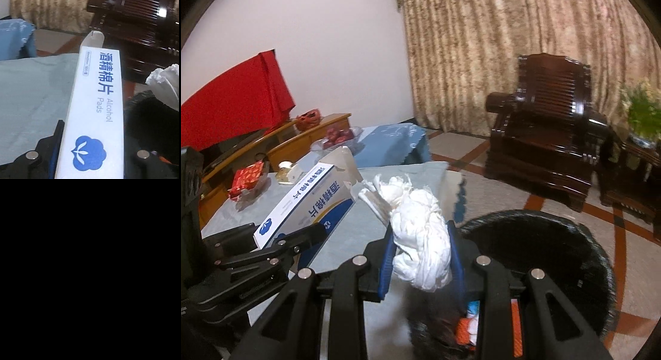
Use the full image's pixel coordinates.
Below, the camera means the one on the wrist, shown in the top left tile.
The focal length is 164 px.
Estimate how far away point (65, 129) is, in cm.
8.0
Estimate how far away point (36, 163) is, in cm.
7.0
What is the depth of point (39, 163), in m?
0.07
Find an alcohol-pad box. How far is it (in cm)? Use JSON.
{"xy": [97, 108], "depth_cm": 9.0}
